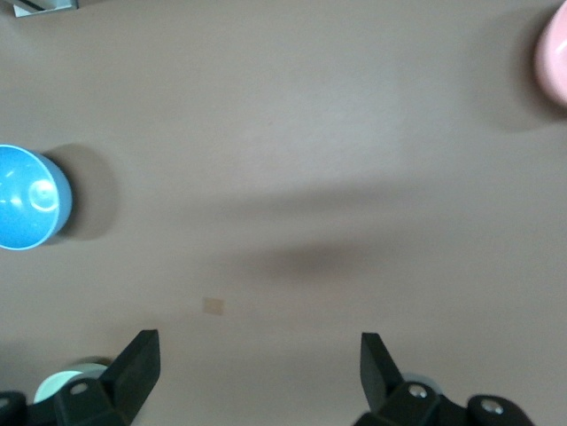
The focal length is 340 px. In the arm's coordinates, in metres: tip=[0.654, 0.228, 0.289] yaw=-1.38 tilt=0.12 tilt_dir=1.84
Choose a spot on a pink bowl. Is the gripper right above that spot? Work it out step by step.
Pink bowl: at (552, 44)
Where the gripper would land: (303, 231)
Gap right in the image: about 0.268 m
Gap up in the image: about 0.209 m
Image right, in the arm's axes = (cos(yaw), sin(yaw)) = (cos(-1.38), sin(-1.38)) = (0.190, -0.982)
Image up, in the arm's axes = (-sin(yaw), cos(yaw)) = (0.982, 0.190)
Move = gap right * image right + gap up * image up = 0.268 * (0.190, -0.982) + 0.209 * (0.982, 0.190) = (0.256, -0.223) m
Target = tip + move = (0.654, 0.228) + (0.256, -0.223) = (0.910, 0.005) m
Distance to move = sqrt(0.256^2 + (-0.223)^2) = 0.340 m
Lined up (within 0.02 m)? 0.340 >= 0.02, so no
